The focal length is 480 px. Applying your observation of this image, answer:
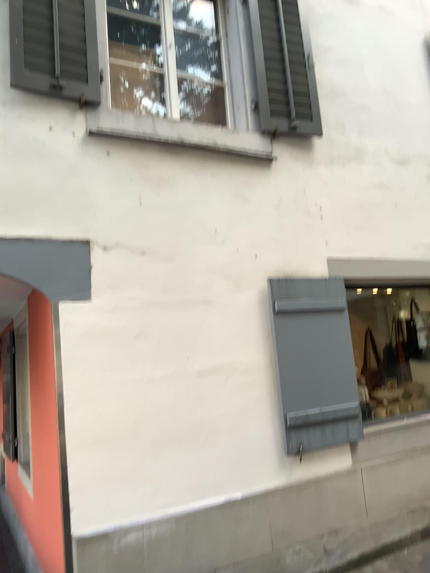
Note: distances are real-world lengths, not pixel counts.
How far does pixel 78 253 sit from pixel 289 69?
7.57 ft

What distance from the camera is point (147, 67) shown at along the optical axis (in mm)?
3648

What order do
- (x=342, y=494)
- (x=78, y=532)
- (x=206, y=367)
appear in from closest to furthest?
(x=78, y=532), (x=206, y=367), (x=342, y=494)

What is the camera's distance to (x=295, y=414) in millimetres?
3283

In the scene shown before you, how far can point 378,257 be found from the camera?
394 centimetres

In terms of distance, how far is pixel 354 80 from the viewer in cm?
428

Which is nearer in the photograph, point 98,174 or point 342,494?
point 98,174

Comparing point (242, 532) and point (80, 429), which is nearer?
point (80, 429)

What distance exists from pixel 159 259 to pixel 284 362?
44.0 inches

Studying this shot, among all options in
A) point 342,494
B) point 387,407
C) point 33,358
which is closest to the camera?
point 33,358

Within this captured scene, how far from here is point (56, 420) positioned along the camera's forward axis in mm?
2785

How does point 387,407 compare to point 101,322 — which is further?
point 387,407

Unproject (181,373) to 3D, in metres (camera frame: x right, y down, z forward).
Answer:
(-0.22, 0.57, 3.04)

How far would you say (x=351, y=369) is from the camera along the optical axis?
3.58m

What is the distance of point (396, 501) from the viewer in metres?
3.63

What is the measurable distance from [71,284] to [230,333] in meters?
1.10

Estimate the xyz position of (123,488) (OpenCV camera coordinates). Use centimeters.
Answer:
(-53, 116, 272)

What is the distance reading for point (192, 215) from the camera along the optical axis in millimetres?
3285

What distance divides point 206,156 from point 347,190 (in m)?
1.31

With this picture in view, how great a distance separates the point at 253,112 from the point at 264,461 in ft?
8.38

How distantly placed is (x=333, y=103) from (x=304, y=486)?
3093mm

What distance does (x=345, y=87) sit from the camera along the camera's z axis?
4.22m

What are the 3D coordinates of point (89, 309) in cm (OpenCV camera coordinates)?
(-75, 14, 286)
